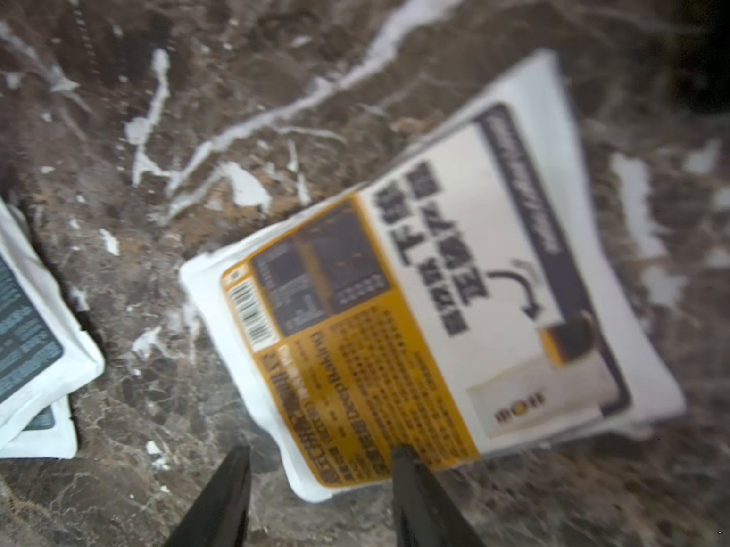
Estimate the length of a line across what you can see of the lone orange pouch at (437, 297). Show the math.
Real size ≈ 12.7 cm
Edges: (232, 375), (598, 237)
Size in the image = sqrt((598 - 232)^2 + (375 - 237)^2) = 391 px
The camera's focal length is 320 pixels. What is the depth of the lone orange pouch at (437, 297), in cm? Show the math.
Depth = focal length * real size / size in the image = 320 * 12.7 / 391 = 10.4 cm
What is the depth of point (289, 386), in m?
0.118
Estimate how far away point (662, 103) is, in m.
0.077
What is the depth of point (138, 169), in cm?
12.9
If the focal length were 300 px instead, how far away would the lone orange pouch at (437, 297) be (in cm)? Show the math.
Depth = focal length * real size / size in the image = 300 * 12.7 / 391 = 9.7 cm
